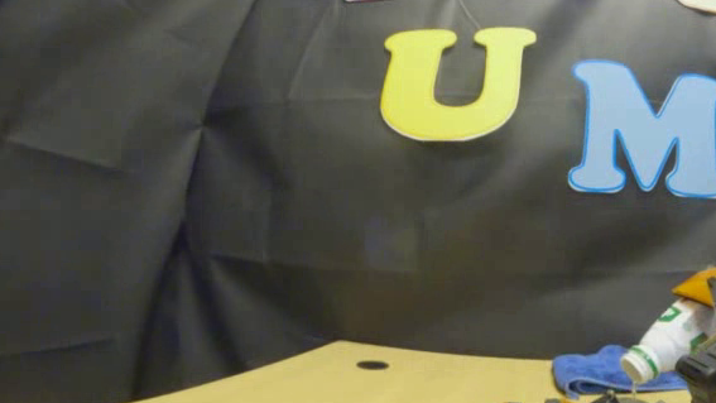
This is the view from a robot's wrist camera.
1. Depth reading at the spot at 519,157?
0.749 m.
2. Depth reading at the spot at 542,133?
0.741 m.
3. Depth reading at the spot at 525,104?
0.764 m.
4. Depth reading at the spot at 284,377?
0.599 m.
